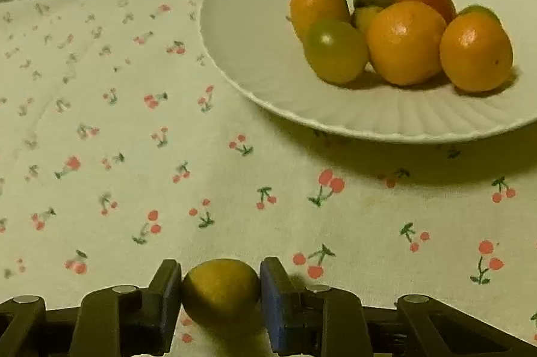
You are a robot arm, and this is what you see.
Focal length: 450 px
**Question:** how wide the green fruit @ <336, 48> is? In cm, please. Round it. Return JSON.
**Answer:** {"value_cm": 3}

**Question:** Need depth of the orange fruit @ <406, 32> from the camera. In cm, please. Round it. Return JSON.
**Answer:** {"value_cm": 18}

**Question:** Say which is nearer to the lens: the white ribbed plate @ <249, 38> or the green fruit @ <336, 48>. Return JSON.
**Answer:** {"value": "green fruit"}

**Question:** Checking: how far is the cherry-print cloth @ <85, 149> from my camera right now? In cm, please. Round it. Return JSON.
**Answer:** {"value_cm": 26}

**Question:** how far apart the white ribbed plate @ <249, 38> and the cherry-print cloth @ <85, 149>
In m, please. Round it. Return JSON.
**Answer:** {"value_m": 0.12}

